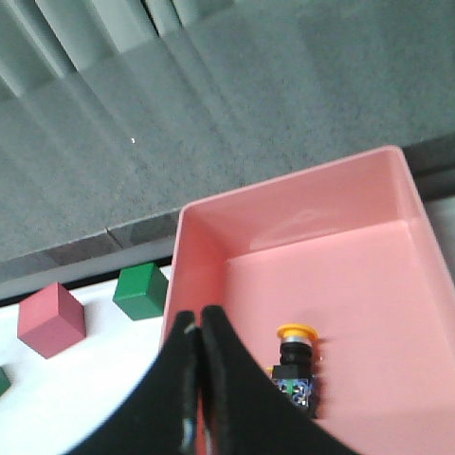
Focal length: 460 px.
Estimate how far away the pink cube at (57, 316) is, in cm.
55.9
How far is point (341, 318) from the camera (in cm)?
44.9
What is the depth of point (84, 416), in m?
0.512
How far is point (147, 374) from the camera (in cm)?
8.3
